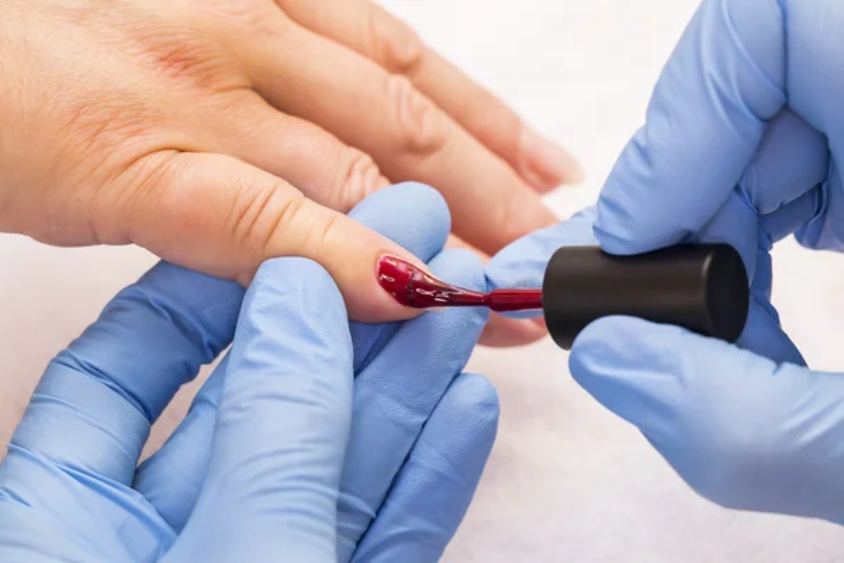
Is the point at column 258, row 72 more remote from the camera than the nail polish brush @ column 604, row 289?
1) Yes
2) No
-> 1)
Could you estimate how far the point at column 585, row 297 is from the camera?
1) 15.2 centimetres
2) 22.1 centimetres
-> 2)
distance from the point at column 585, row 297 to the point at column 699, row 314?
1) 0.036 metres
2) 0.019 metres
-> 2)
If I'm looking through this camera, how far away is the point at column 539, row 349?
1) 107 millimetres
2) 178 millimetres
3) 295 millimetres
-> 3)
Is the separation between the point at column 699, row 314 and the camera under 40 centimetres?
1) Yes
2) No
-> 1)
